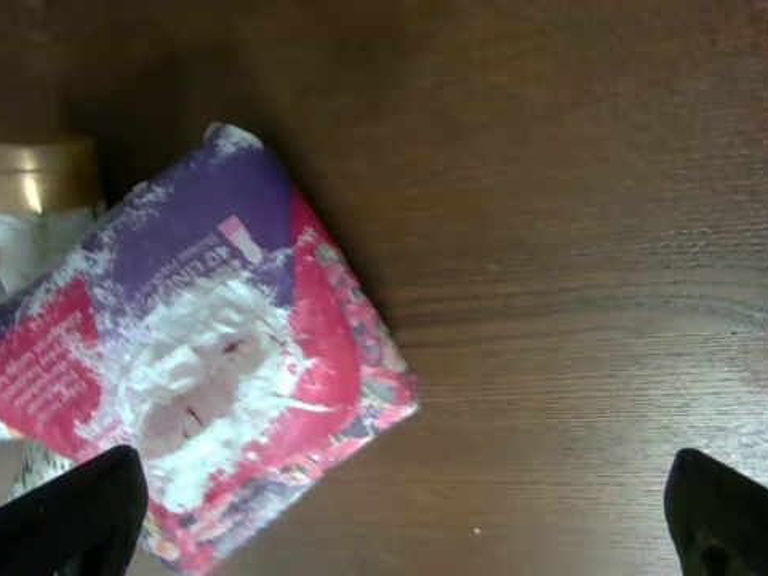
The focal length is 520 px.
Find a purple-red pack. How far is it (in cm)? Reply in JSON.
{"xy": [197, 346], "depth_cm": 17.8}
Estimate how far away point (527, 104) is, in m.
0.196
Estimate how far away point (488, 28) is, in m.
0.191
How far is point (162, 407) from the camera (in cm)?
18.3
